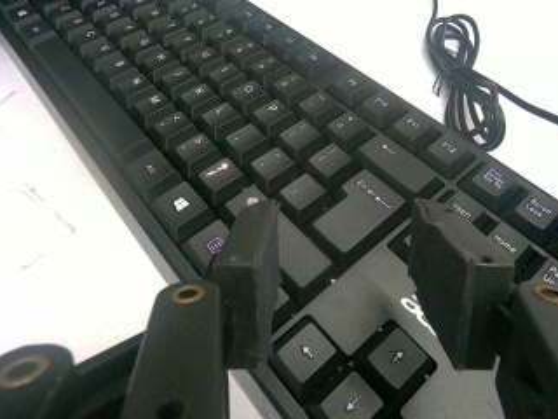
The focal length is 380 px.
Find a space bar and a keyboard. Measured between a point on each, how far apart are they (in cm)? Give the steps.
Space bar: at (122, 140), depth ~ 16.4 cm
Keyboard: at (224, 117), depth ~ 16.8 cm
Gap across the image ~ 4.4 cm
Depth gap = 16.8 - 16.4 = 0.4 cm
Distance = sqrt(gap across the image**2 + depth gap**2) = sqrt(4.4**2 + 0.4**2) = 4.4 cm
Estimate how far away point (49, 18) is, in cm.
22.2
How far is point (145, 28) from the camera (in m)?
0.217
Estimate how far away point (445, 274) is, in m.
0.079
